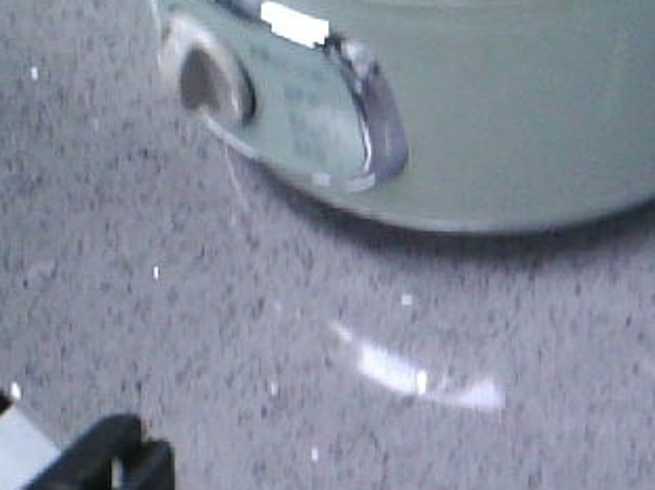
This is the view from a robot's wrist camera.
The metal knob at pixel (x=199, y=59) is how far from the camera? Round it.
It's about 31 cm away.
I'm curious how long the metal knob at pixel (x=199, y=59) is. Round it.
Roughly 4 cm at its longest.
